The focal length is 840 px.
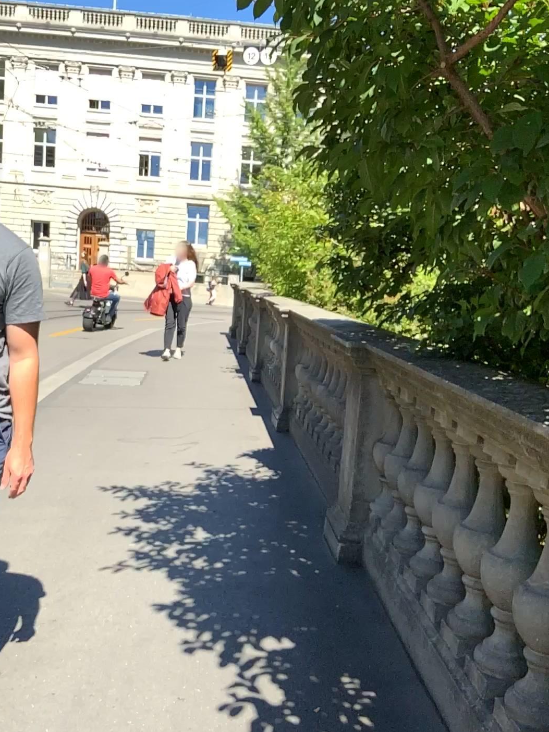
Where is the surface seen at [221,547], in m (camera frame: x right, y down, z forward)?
(-0.26, 0.89, 4.06)

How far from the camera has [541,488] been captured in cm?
204

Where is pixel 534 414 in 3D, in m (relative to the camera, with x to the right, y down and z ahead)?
(0.60, 0.11, 1.93)

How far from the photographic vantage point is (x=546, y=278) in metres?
2.16

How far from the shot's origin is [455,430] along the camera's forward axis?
8.91 feet

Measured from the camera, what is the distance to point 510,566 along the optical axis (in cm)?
227

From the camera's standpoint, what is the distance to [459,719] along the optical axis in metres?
2.38

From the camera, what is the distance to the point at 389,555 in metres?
3.54

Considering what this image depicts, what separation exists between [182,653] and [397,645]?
31.3 inches

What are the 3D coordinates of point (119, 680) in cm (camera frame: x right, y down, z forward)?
(-51, 104, 270)

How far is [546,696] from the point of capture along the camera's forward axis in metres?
2.07

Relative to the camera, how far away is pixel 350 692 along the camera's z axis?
2678mm

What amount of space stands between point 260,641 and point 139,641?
44 centimetres

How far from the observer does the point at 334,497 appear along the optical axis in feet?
15.9

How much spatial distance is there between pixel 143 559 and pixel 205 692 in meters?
1.25
